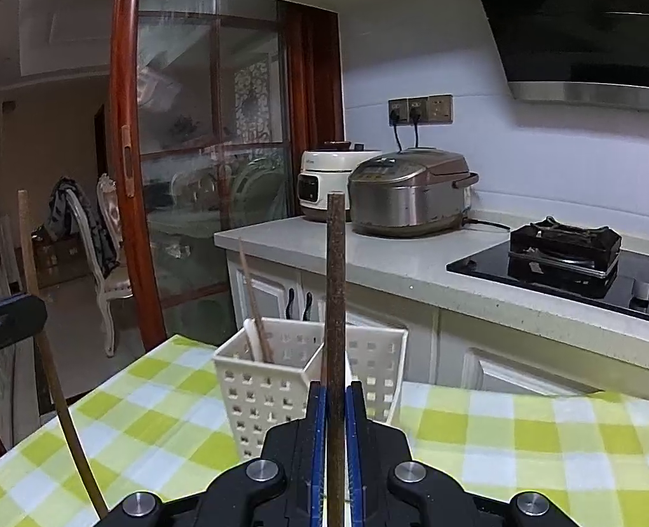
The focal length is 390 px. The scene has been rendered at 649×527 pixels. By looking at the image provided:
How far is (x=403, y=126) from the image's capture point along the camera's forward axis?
50.79 inches

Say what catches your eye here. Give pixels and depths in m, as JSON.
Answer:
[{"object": "white basket", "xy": [268, 386], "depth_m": 0.296}]

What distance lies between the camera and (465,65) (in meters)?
1.05

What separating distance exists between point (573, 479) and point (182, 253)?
1275 mm

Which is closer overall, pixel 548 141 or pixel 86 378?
pixel 548 141

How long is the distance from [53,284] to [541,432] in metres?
4.90

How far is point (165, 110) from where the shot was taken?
3.800 ft

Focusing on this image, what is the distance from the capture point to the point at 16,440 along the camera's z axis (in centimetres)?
128.6

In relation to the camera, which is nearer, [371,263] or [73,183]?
[371,263]

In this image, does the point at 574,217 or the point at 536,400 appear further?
the point at 574,217

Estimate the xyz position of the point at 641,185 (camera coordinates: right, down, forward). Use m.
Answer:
(0.803, -0.223, 0.750)

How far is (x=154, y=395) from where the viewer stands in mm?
499

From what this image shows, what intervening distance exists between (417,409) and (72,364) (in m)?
2.36

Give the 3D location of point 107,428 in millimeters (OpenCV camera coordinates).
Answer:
(-284, 207, 419)

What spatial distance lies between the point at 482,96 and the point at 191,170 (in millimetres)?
968

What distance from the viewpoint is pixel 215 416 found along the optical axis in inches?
17.87

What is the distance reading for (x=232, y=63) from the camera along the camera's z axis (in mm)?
1286

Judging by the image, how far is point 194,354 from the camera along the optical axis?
61.8 centimetres
